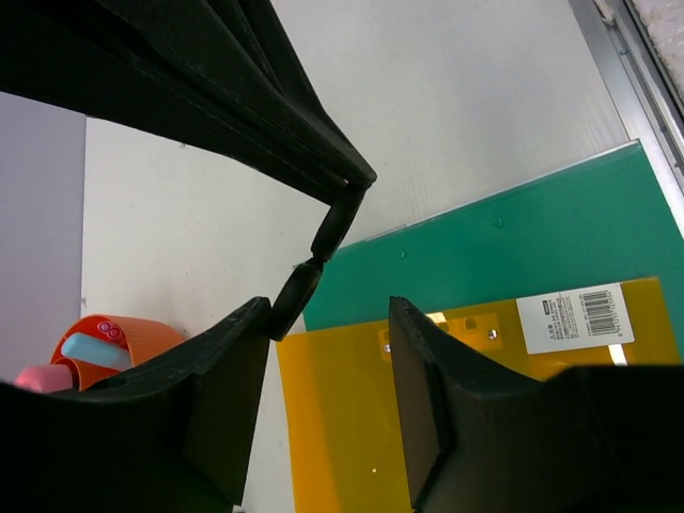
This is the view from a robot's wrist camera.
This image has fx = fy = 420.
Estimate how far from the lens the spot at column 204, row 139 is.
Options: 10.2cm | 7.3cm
10.2cm
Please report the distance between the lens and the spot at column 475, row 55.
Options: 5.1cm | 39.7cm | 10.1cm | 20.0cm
39.7cm
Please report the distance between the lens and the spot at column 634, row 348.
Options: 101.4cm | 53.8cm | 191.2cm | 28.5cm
28.5cm
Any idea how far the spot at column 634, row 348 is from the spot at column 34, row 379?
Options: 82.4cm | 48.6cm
48.6cm
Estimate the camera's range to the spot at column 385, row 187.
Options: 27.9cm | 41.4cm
41.4cm
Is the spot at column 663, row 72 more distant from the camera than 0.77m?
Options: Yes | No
No
